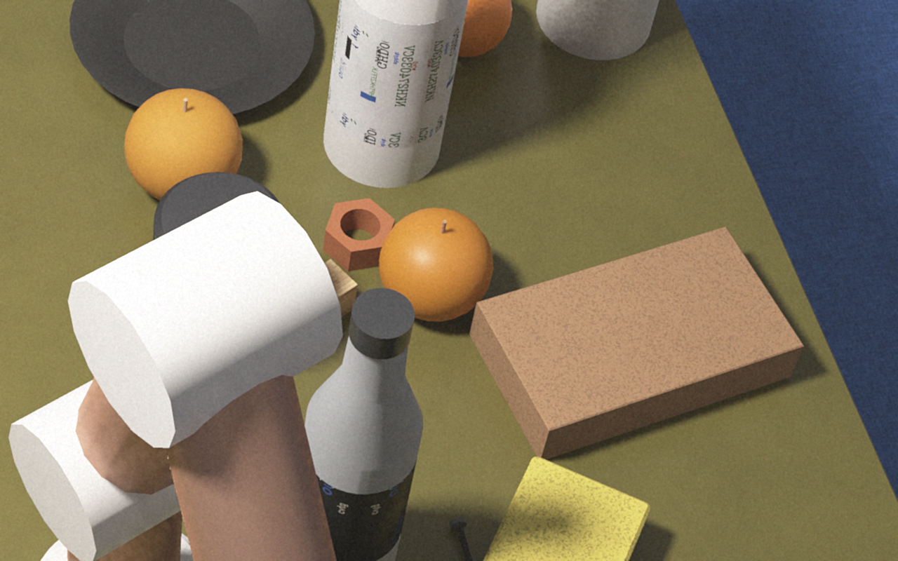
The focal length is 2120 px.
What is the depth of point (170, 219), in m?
1.18
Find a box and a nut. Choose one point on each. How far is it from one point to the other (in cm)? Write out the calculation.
Box: at (633, 341), depth ≈ 125.9 cm
Nut: at (356, 219), depth ≈ 132.1 cm
Gap across the image ≈ 18.3 cm
Depth gap = 132.1 − 125.9 = 6.2 cm
Total distance = √(gap across the image² + depth gap²) = √(18.3² + 6.2²) = 19.3 cm
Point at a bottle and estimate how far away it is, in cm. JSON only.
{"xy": [367, 430], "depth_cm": 104.7}
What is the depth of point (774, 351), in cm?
126.8
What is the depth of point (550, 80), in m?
1.43
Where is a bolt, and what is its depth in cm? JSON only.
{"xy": [459, 526], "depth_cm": 120.1}
